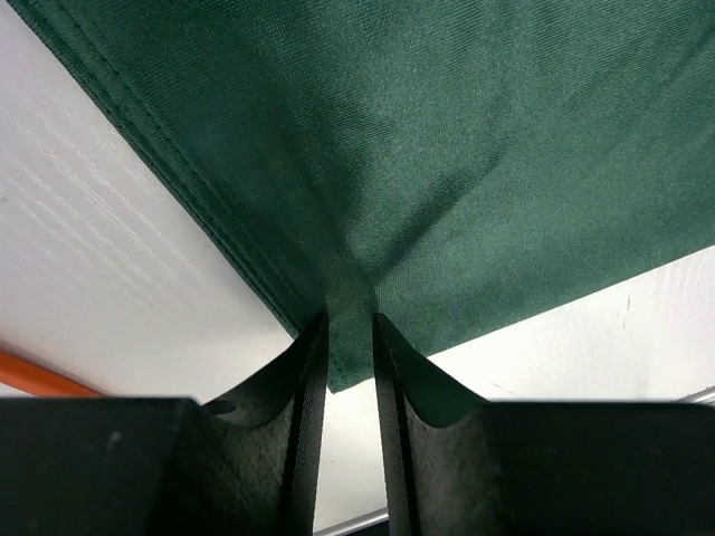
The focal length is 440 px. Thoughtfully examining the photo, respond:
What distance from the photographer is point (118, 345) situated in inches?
5.60

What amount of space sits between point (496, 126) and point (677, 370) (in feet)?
0.66

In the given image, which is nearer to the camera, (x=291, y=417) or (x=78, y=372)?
(x=291, y=417)

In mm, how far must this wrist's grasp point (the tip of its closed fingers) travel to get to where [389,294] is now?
17

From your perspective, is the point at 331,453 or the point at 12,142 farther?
the point at 331,453

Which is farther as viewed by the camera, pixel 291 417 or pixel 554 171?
pixel 554 171

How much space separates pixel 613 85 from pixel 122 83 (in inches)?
4.66

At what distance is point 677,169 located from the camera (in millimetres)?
134

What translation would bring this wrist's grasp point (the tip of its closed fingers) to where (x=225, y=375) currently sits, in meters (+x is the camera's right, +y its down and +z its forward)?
(-0.046, 0.021, 0.014)

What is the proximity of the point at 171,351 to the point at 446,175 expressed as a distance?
10.7 centimetres

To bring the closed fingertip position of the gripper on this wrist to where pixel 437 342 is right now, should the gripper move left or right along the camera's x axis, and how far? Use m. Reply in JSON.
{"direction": "right", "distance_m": 0.033}

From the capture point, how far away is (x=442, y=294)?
0.15 metres

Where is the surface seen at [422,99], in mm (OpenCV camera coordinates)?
(16, -41, 106)

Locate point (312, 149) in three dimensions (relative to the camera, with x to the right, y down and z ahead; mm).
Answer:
(-11, -30, 108)

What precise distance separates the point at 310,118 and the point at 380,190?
0.03m

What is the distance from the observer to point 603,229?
0.15m

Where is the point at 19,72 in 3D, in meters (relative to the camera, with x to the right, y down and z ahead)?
(-0.068, -0.040, 0.087)

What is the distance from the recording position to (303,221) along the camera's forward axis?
0.12 metres

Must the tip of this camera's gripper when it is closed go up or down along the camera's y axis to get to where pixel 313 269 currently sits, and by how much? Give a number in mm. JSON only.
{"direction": "up", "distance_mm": 18}

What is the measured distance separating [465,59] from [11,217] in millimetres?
116

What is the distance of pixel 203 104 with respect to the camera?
0.10 meters

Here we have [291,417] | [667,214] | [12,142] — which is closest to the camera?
[291,417]

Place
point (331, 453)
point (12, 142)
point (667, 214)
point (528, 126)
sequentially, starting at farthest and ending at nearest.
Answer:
1. point (331, 453)
2. point (667, 214)
3. point (528, 126)
4. point (12, 142)

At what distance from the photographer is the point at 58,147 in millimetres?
98

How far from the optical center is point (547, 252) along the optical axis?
0.15 metres

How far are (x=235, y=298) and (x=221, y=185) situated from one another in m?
0.04

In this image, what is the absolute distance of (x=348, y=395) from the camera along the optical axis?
0.615 feet
